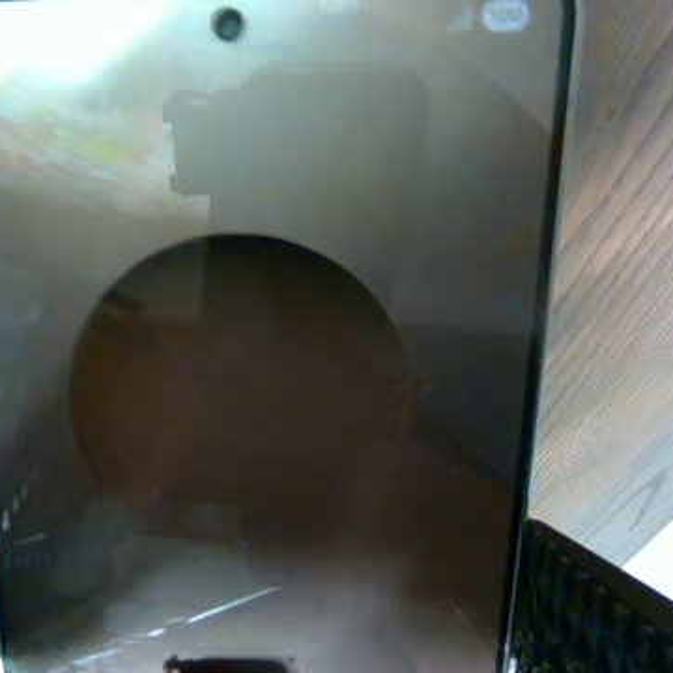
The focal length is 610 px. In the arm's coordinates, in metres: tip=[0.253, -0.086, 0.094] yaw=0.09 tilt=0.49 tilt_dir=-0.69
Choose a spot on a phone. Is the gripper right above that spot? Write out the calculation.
Phone: pixel (242, 178)
Going straight down, the gripper lands at: (250, 552)
Error right in the picture ≈ 0.007 m
Error up in the picture ≈ 0.051 m
Picture right, in the arm's axes = (cos(yaw), sin(yaw)) = (cos(0.09), sin(0.09)) = (0.996, 0.090)
Picture up, in the arm's axes = (-sin(yaw), cos(yaw)) = (-0.090, 0.996)
Move = error right × picture right + error up × picture up = 0.007 × (0.996, 0.090) + 0.051 × (-0.090, 0.996) = (0.002, 0.051) m
Target = tip + move = (0.253, -0.086) + (0.002, 0.051) = (0.255, -0.035) m
Distance to move = √(0.002² + 0.051²) = 0.051 m
Lined up (within 0.02 m)? 0.051 ≥ 0.02, so no
